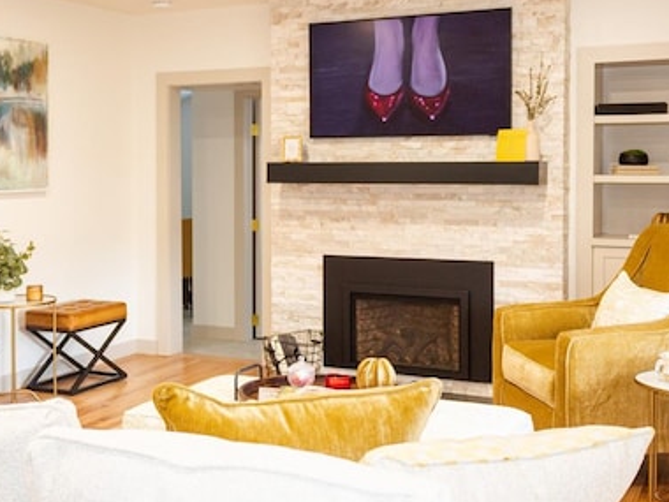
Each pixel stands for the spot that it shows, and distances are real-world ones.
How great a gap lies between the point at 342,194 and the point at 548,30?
61.8 inches

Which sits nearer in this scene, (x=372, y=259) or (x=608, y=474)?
(x=608, y=474)

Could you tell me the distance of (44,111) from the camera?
5.78 meters

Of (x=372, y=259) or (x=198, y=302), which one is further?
(x=198, y=302)

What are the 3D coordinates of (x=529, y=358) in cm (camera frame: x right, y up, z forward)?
(87, -48, 423)

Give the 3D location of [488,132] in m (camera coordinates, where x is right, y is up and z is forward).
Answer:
(0.89, 0.68, 5.42)

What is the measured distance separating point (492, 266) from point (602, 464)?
404 cm

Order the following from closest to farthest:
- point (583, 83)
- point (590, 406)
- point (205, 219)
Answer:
point (590, 406) → point (583, 83) → point (205, 219)

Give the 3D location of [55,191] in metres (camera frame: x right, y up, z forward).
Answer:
(-1.81, 0.39, 5.95)

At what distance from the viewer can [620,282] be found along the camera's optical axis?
448cm

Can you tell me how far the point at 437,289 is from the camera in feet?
18.4

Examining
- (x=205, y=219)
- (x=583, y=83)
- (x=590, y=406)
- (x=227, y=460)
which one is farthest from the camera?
(x=205, y=219)

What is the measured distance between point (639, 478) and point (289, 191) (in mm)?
2834

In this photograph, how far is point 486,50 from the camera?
5353 millimetres

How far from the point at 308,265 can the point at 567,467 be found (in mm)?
4578

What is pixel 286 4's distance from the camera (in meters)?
5.86

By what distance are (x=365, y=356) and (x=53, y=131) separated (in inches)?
96.8

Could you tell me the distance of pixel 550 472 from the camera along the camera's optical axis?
141cm

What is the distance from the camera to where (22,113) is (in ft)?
18.4

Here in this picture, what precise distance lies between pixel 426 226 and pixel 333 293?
2.42ft

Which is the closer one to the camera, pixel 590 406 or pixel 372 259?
pixel 590 406

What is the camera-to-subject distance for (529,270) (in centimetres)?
539

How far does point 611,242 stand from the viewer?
17.4 ft
